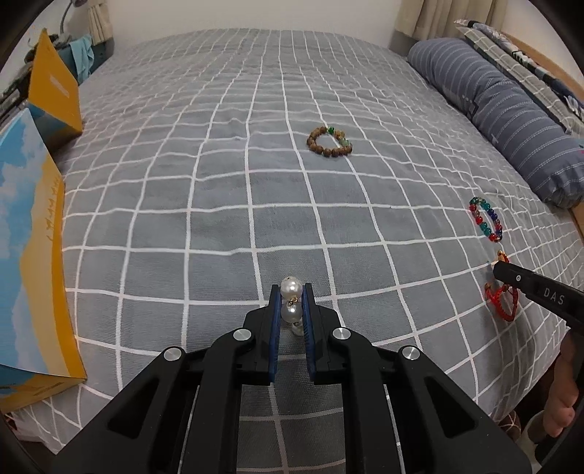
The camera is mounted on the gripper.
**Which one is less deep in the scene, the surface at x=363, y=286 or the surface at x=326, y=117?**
The surface at x=363, y=286

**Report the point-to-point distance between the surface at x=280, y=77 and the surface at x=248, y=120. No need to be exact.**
24 centimeters

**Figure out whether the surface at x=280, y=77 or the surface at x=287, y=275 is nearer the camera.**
The surface at x=287, y=275

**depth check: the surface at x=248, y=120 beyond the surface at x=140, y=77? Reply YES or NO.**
NO

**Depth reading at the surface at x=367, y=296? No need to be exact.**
14 centimeters

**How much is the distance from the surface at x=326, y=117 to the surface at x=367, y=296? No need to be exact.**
24 centimeters

